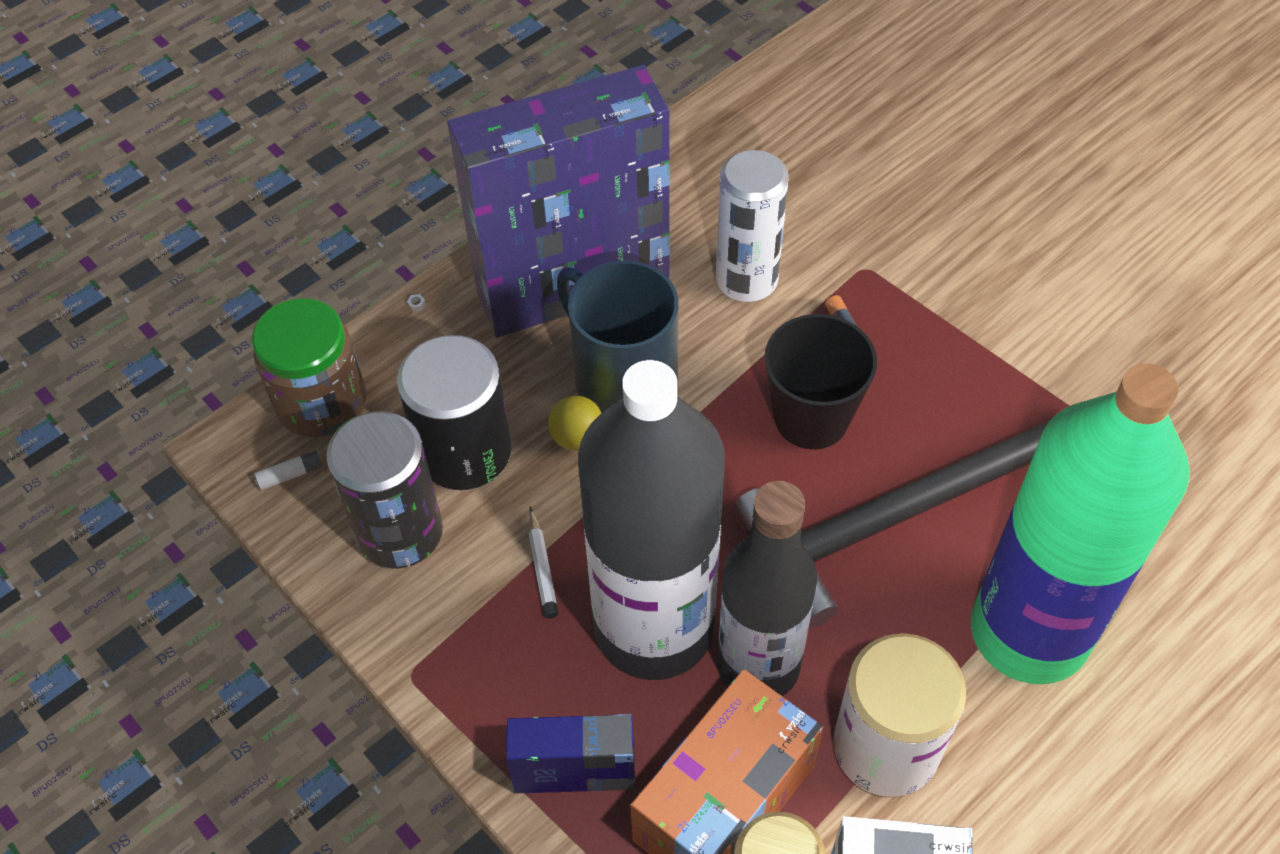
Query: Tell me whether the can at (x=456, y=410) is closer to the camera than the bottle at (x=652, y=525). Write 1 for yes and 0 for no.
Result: 0
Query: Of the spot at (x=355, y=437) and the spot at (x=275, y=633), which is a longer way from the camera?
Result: spot at (x=275, y=633)
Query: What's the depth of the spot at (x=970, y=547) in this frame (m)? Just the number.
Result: 1.099
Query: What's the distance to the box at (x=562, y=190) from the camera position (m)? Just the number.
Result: 1.096
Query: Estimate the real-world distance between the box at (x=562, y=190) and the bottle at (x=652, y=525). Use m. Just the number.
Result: 0.344
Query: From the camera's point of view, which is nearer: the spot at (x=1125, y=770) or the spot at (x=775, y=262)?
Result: spot at (x=1125, y=770)
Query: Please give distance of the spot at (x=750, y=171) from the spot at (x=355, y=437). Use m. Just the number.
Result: 0.367
